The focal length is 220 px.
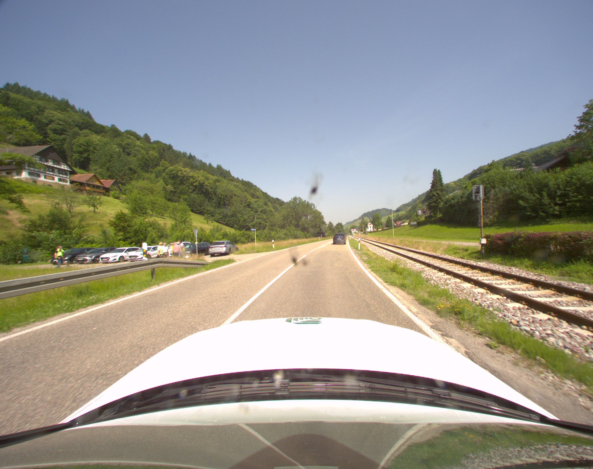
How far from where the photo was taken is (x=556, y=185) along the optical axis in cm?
3659

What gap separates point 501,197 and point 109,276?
59.7m

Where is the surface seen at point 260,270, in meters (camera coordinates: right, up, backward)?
(-1.82, -1.65, -9.97)

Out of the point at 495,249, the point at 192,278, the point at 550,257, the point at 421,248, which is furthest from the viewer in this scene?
the point at 421,248

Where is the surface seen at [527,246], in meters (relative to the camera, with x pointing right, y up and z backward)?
(10.63, -0.63, -10.41)

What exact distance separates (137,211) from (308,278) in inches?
1965

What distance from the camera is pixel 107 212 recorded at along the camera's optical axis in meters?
73.2

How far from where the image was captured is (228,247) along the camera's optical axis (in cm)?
2181

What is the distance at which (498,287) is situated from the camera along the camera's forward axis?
639 centimetres

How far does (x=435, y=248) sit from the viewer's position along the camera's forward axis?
741 inches

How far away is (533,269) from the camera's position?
849cm

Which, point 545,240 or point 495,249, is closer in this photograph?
point 545,240

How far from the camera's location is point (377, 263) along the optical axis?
10827 millimetres

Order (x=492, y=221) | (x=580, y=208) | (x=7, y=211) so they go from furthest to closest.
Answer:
(x=7, y=211)
(x=492, y=221)
(x=580, y=208)

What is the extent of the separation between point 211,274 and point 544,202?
5391cm

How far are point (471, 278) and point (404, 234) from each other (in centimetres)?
6895

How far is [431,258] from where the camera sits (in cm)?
1362

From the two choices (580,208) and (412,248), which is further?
(580,208)

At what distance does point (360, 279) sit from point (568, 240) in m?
8.10

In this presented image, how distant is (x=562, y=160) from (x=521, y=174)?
11314mm

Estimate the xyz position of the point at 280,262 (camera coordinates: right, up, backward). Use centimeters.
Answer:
(-118, -169, -1281)

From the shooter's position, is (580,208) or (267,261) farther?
(580,208)

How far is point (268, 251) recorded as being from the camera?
22.2m
